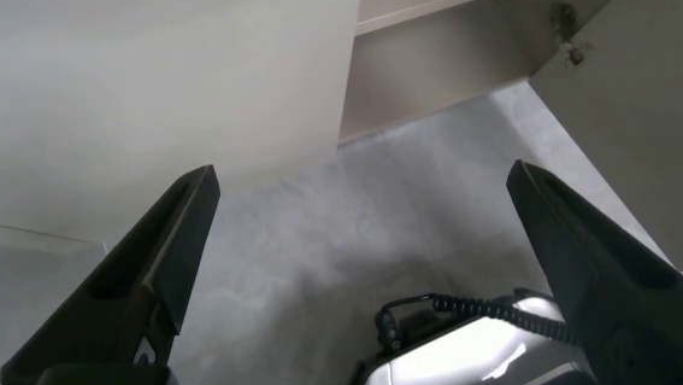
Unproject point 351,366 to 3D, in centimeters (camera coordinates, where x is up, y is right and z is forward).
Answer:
(-30.4, 1.7, 68.4)

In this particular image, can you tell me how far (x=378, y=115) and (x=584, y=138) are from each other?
350 mm

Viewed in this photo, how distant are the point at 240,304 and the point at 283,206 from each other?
187mm

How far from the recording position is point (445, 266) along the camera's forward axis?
2.400 feet

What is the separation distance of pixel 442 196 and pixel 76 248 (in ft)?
2.040

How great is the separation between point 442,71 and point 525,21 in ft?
0.530

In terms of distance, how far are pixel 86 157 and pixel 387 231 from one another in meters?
0.509

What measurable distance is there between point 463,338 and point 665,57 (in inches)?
17.03

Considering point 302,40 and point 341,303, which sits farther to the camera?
point 341,303

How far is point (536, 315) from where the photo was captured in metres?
0.497

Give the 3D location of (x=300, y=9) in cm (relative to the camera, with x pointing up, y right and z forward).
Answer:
(13.2, -2.9, 28.2)

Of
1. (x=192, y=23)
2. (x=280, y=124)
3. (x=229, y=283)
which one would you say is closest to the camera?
(x=192, y=23)

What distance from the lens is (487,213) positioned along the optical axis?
0.761 metres

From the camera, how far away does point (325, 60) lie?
362mm

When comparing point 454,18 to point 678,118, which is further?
point 454,18

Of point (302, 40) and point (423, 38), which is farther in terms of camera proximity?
point (423, 38)

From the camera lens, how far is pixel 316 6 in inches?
11.24

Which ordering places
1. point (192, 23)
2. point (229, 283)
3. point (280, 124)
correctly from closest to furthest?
point (192, 23)
point (280, 124)
point (229, 283)

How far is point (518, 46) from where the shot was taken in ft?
2.375

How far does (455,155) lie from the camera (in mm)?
781

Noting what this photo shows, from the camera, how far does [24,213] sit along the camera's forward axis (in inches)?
15.76

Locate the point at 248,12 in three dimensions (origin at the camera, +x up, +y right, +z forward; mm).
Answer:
(121, -63, 263)

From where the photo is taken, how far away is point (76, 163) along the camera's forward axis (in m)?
0.354
